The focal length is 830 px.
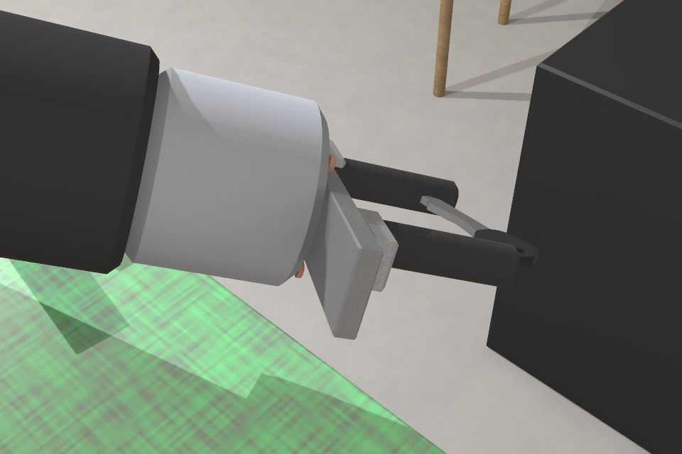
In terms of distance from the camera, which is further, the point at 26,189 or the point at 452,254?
the point at 452,254

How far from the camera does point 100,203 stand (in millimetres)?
202

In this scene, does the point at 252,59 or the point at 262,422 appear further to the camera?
the point at 252,59

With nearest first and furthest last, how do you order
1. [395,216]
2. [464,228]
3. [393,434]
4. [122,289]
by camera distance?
[464,228], [393,434], [122,289], [395,216]

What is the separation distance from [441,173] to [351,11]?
0.706m

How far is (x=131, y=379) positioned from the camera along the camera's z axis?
390 mm

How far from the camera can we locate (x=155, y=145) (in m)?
0.208

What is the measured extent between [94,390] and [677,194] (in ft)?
2.691

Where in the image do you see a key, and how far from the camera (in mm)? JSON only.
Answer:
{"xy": [480, 230], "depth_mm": 258}

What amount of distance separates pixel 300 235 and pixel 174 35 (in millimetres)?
2088

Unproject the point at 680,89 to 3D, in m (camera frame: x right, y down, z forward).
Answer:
(0.409, -0.167, 1.007)

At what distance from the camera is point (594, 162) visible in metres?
1.072

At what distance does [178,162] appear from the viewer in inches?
8.19

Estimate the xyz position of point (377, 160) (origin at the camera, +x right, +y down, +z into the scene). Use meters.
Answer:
(0.080, -0.145, 1.824)

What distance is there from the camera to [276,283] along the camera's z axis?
0.773ft

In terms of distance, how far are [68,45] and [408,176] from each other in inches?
4.64

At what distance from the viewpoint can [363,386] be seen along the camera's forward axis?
1401 mm

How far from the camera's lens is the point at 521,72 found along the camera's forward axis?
206.2 centimetres
